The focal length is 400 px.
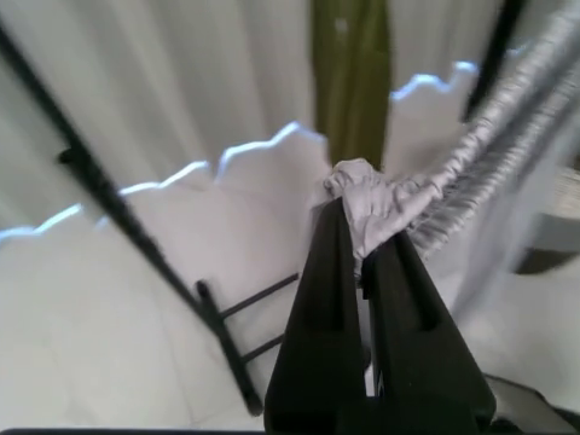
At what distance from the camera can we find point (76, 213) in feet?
4.545

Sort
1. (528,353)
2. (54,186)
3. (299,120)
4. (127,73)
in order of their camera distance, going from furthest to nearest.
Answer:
(299,120) > (54,186) > (127,73) > (528,353)

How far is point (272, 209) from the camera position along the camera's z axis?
1.320 m

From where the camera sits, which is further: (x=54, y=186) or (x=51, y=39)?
(x=54, y=186)

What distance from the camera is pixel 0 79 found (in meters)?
0.984

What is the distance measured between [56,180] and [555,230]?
1362 millimetres

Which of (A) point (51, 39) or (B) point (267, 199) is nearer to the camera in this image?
(A) point (51, 39)

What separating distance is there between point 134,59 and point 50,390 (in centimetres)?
90.3

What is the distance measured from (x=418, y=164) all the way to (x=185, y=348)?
95.6cm

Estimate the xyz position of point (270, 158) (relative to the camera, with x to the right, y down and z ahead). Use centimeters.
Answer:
(-7.0, -21.6, 145.9)

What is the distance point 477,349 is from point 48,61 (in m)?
1.314

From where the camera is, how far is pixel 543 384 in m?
0.918

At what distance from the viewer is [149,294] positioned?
118.9cm

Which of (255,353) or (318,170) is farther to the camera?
(318,170)

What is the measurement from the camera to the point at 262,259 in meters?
1.214

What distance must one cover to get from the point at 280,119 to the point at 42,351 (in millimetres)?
1033

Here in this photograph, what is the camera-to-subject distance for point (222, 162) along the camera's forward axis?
1464 millimetres

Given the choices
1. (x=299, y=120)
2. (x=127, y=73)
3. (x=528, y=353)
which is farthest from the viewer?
(x=299, y=120)

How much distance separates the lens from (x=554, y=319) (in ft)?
3.302

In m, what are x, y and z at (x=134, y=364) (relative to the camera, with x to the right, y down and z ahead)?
(-0.412, 0.394, 1.073)

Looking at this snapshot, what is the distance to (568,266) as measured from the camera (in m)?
1.088

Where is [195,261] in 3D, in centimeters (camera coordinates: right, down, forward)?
(-29.0, 13.7, 123.6)

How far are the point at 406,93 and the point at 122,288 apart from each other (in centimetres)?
128.3
